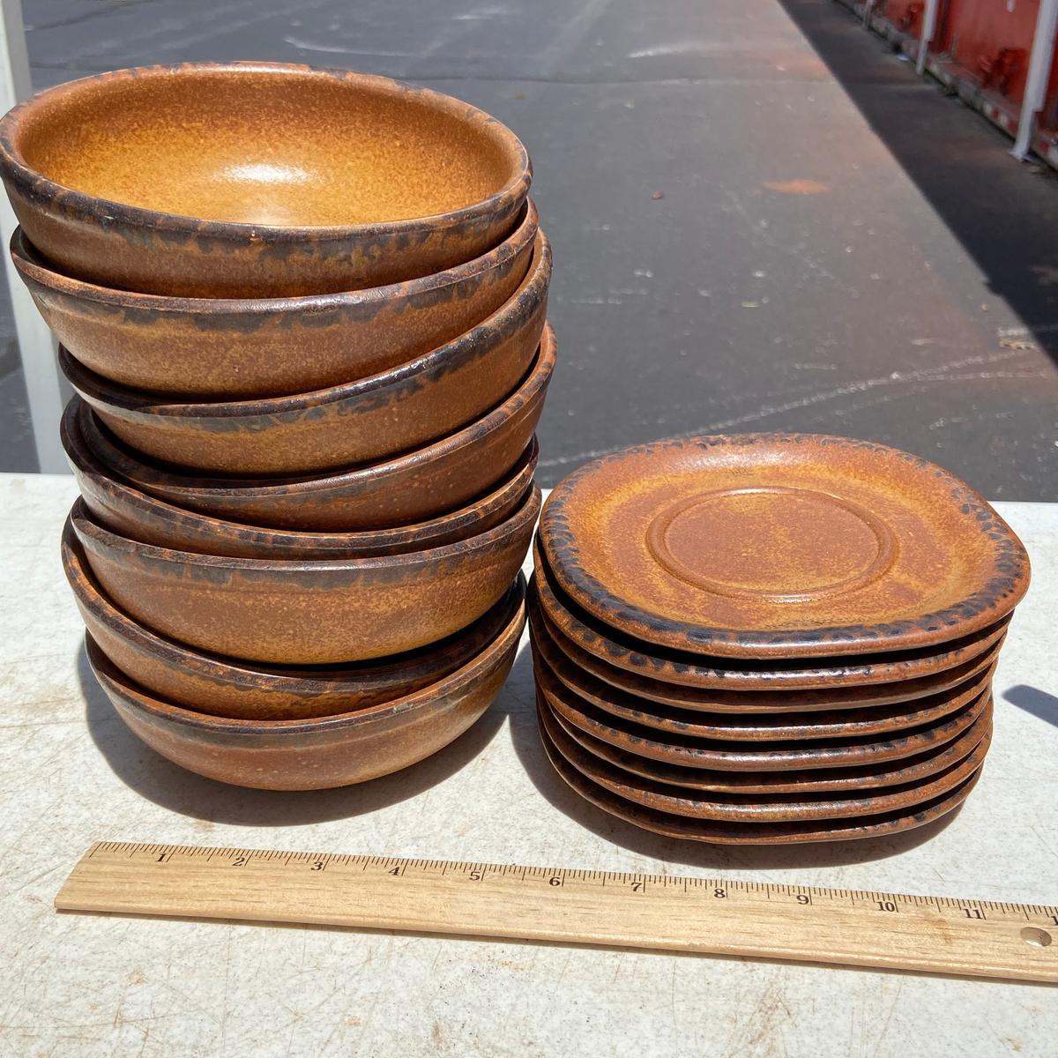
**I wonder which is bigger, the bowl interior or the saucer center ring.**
The bowl interior.

